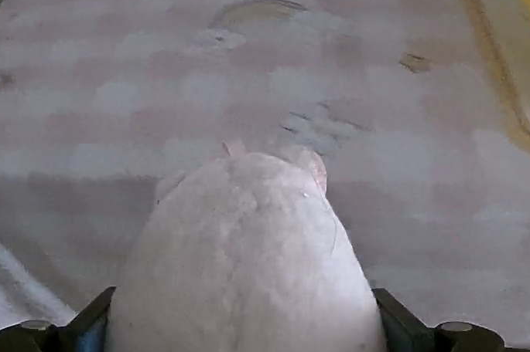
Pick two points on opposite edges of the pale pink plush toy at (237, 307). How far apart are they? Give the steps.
Actual size ≈ 5.4 cm
Endpoints: (111, 307), (377, 309)
Apparent size = sqrt((377 - 111)^2 + (309 - 307)^2) = 266 px
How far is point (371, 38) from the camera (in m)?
0.339
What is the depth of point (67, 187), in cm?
30.4
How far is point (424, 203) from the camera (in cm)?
27.2
